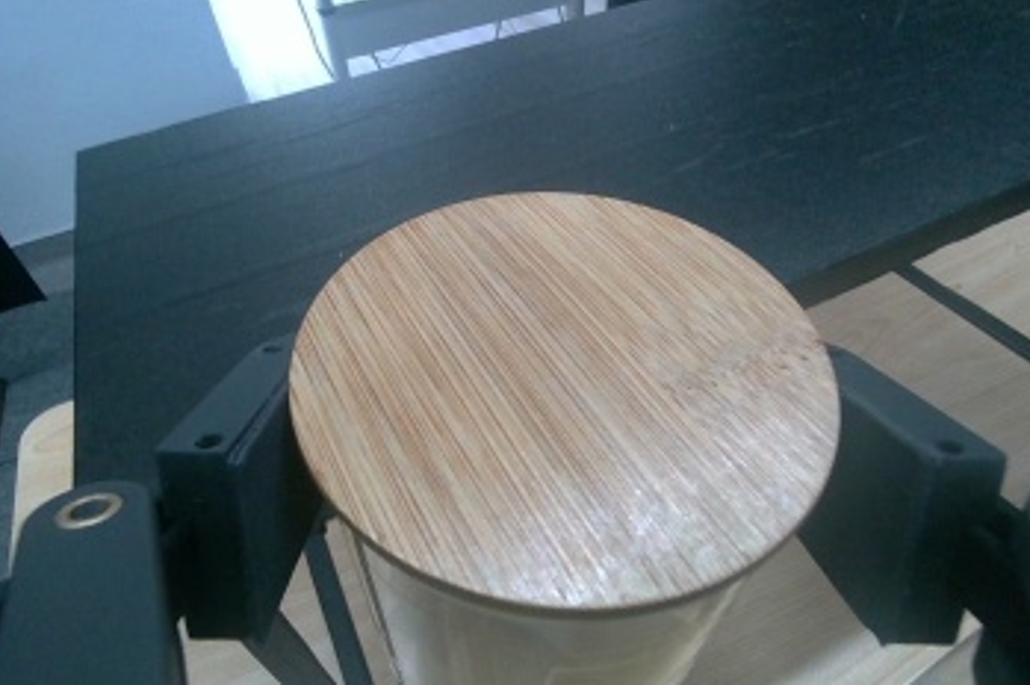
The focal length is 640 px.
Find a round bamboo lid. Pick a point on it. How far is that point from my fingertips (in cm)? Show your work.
Where the fingertips would meet: pixel (544, 373), depth ≈ 11.4 cm
Round bamboo lid: pixel (565, 388), depth ≈ 6.5 cm
Forward = object depth - fingertip depth = 6.5 - 11.4 = -4.9 cm
Right of the fingertips ≈ -0.2 cm
Down from the fingertips ≈ -0.2 cm
Distance = sqrt(forward^2 + right^2 + down^2) = sqrt((-4.9)^2 + (-0.2)^2 + (-0.2)^2) = 4.9 cm
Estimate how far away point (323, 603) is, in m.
0.34
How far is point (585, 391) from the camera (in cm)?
6.5
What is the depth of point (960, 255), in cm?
48.7
